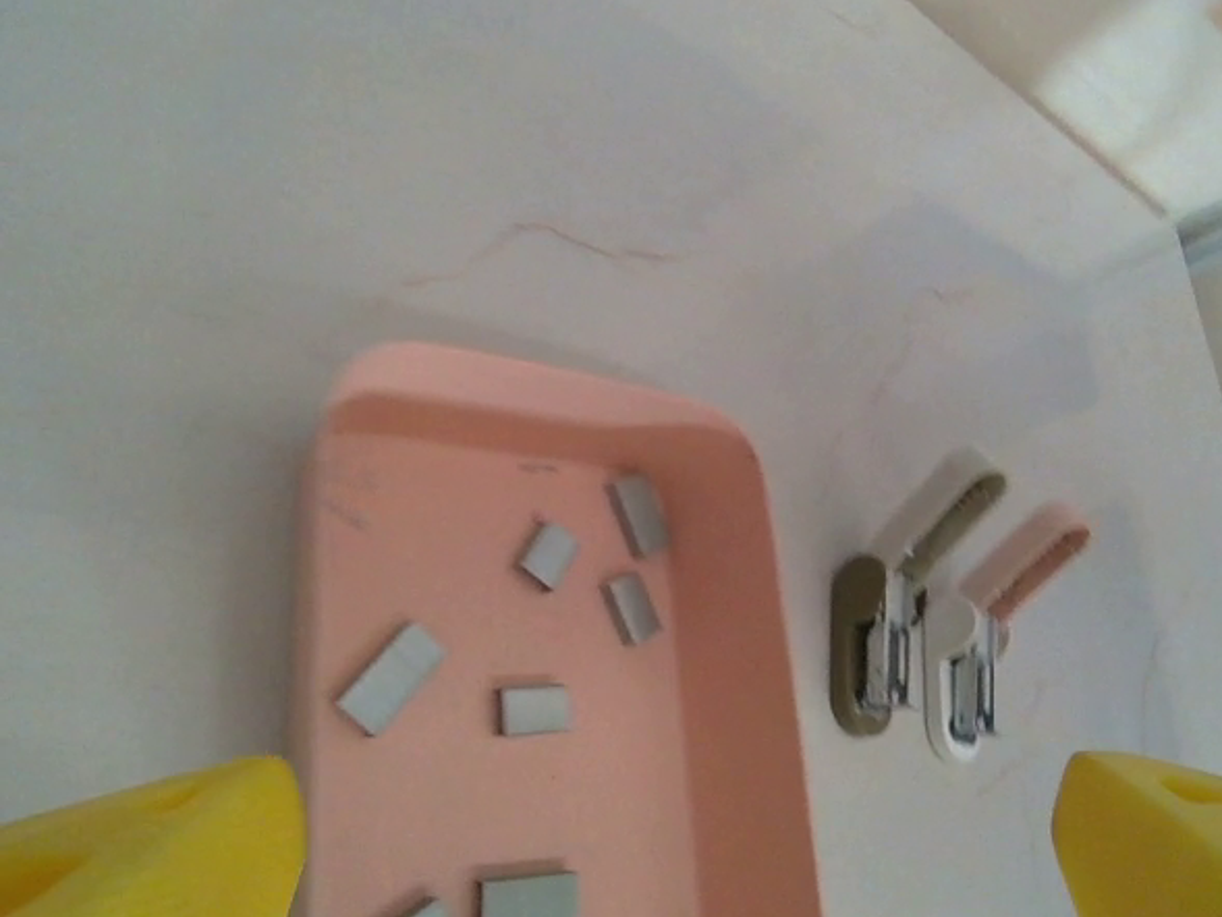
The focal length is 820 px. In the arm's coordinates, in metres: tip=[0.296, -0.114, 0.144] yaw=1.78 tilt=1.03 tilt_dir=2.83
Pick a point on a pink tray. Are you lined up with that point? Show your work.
Pink tray: at (671, 795)
Where the gripper would land if lowered straight down: (322, 815)
Gap right in the picture ≈ 0.103 m
Gap up in the picture ≈ 0.007 m
Picture right, in the arm's axes = (cos(yaw), sin(yaw)) = (cos(1.78), sin(1.78)) = (-0.208, 0.978)
Picture up, in the arm's axes = (-sin(yaw), cos(yaw)) = (-0.978, -0.208)
Move = gap right × picture right + gap up × picture up = 0.103 × (-0.208, 0.978) + 0.007 × (-0.978, -0.208) = (-0.028, 0.099) m
Goal = tip + move = (0.296, -0.114) + (-0.028, 0.099) = (0.268, -0.015) m
Distance to move = √((-0.028)² + 0.099²) = 0.103 m
Lined up (within 0.02 m)? 0.103 ≥ 0.02, so no
